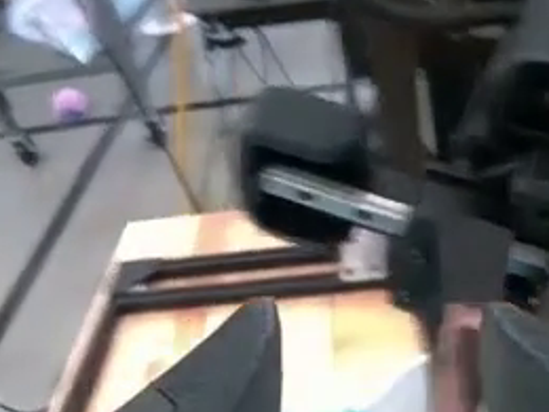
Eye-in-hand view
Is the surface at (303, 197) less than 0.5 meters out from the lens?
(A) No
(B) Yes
B
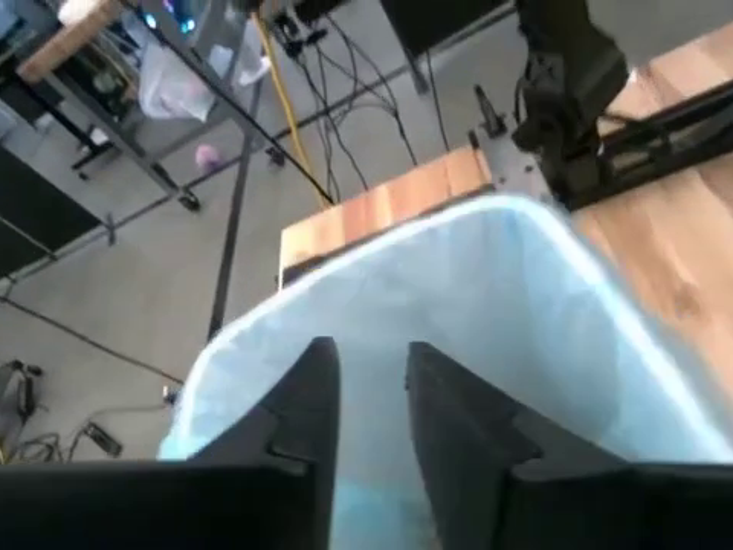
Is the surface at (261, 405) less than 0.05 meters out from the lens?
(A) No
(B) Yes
A
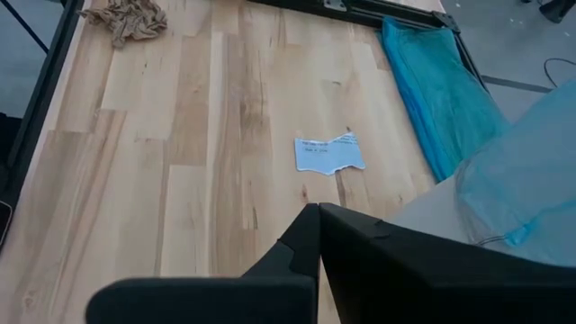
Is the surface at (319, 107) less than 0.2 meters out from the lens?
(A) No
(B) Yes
A
